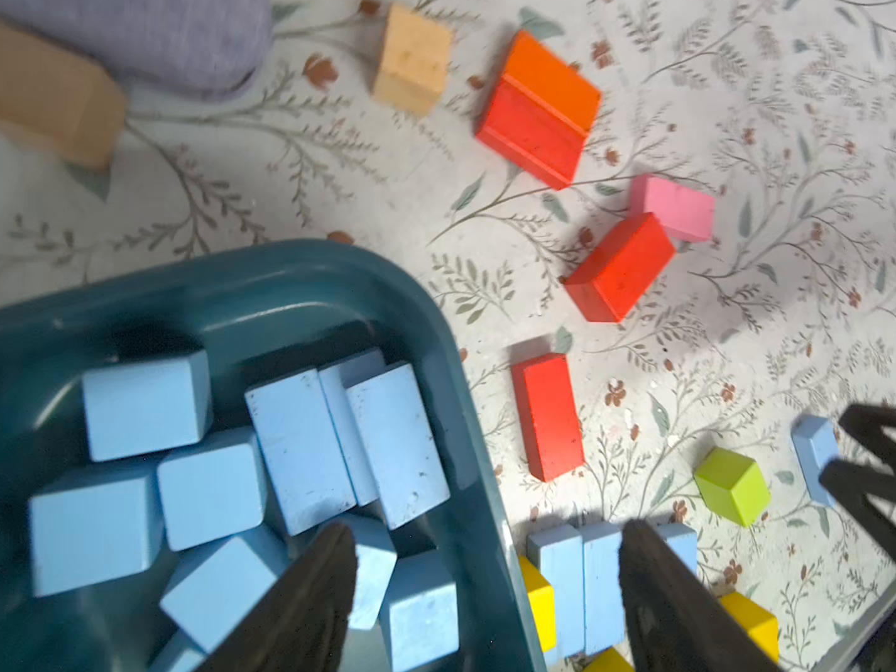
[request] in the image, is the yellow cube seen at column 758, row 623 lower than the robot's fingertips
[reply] Yes
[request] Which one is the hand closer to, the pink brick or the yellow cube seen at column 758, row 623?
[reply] The pink brick
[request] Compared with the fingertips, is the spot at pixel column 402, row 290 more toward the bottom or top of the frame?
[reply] Top
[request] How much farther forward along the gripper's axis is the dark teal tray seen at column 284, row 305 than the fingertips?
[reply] 0.102 meters
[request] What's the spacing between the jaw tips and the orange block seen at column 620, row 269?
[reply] 0.162 meters
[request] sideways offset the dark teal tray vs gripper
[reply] Left by 0.092 meters
